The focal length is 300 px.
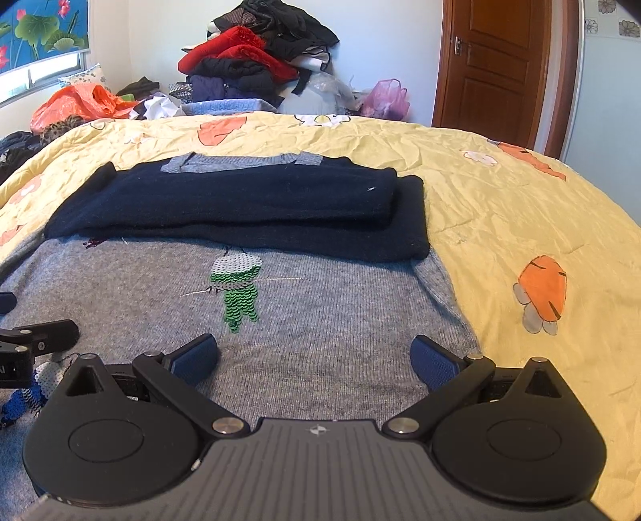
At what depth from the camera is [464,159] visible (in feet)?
1.271

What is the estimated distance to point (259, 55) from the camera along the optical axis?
1300 millimetres

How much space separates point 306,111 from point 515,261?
1628mm

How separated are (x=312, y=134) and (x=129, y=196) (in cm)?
28.6

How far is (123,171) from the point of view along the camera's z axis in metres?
0.338

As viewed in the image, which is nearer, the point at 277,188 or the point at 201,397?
the point at 201,397

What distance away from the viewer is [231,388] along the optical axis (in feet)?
0.414

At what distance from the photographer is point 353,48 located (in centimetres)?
171.0

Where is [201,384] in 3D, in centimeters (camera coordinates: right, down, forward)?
(-5.4, 5.5, 12.7)

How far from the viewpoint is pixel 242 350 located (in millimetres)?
143

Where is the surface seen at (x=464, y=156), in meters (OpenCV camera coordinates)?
(0.230, -0.174, 0.399)

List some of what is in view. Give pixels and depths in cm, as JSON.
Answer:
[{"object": "sweater", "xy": [320, 313], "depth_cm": 16.3}, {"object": "door", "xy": [496, 68], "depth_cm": 151.5}]

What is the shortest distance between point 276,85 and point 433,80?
116.8 centimetres

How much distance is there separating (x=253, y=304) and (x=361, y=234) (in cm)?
9.4

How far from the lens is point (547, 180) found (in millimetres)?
362

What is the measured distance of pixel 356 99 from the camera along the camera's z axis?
1.723m

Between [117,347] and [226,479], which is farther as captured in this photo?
[117,347]

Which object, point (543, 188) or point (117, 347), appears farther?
point (543, 188)
